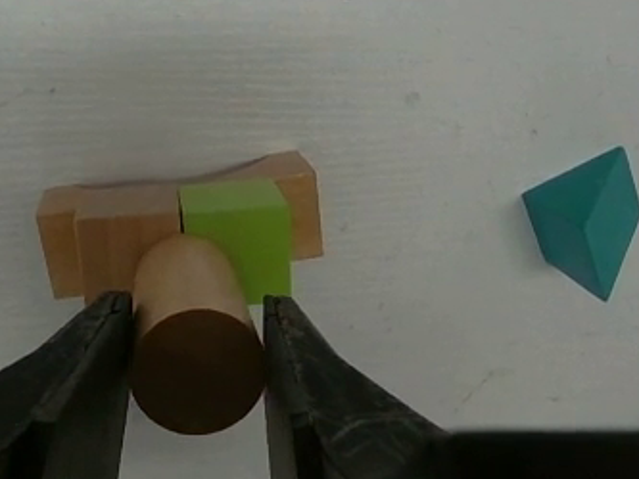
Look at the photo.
Input: Given the teal block at (x=586, y=211), is the lime-green block at (x=240, y=215) left or right of it in the image?
Output: left
Input: versus the tan cylinder at (x=196, y=359), is the teal block at (x=586, y=211) farther or closer in camera depth?
Output: farther
Input: Would you say the tan cylinder at (x=196, y=359) is narrower than 0.9 centimetres?
Output: no
